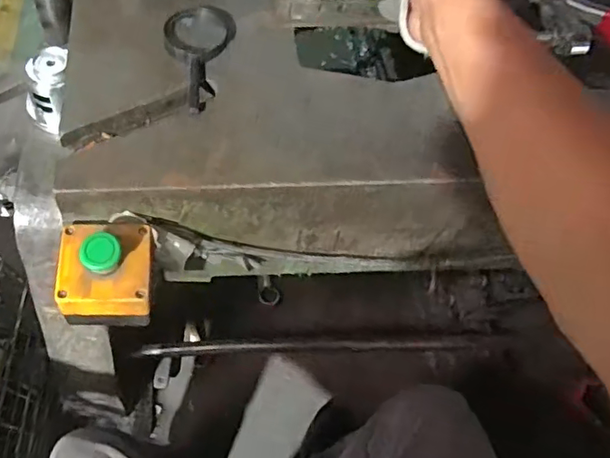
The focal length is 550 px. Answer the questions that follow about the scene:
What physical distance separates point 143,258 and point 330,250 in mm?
213

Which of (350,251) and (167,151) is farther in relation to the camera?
(350,251)

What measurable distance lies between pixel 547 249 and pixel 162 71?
1.164 ft

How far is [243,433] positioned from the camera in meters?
1.10

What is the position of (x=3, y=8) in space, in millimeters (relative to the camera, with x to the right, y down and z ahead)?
(-870, -640, 1414)

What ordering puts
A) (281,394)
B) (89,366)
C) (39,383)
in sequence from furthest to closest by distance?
(281,394) → (39,383) → (89,366)

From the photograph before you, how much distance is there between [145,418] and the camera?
1052 millimetres

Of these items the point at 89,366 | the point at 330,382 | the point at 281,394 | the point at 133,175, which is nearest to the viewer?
the point at 133,175

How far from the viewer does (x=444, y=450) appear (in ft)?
2.05

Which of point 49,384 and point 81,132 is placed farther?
point 49,384

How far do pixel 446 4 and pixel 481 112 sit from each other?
0.07 m

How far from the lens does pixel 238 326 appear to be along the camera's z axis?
1.21m

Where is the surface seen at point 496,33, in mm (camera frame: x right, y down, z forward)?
(107, -116, 351)

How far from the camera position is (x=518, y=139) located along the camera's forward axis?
0.34 m

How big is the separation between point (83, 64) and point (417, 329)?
887 mm

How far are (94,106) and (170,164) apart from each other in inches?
3.81

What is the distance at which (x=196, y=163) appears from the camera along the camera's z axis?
455 mm

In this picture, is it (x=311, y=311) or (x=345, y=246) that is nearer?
(x=345, y=246)

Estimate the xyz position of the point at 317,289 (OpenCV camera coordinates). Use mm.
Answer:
(15, 124, 1197)

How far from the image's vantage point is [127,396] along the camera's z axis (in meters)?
1.05

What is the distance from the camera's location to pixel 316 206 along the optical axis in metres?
0.50

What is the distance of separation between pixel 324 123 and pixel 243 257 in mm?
157

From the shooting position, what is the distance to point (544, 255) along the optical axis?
327 mm
